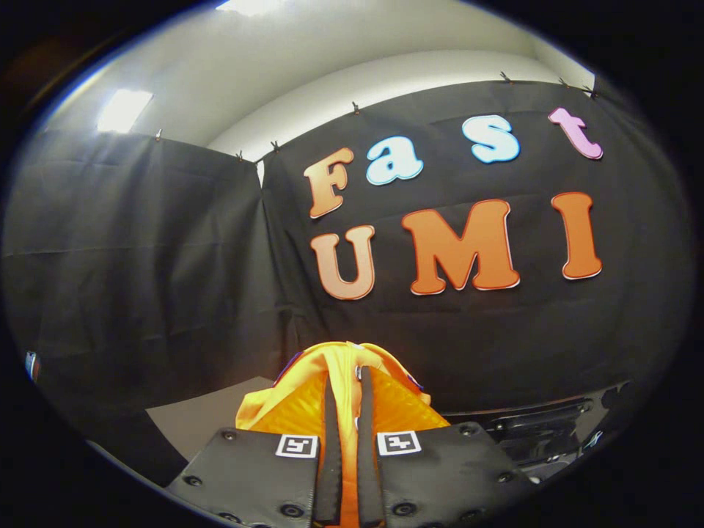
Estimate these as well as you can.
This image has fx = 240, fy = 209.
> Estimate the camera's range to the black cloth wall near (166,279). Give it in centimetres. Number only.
65.1
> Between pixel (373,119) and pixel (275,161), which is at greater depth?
pixel (275,161)
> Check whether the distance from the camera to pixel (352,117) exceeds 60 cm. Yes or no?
Yes.
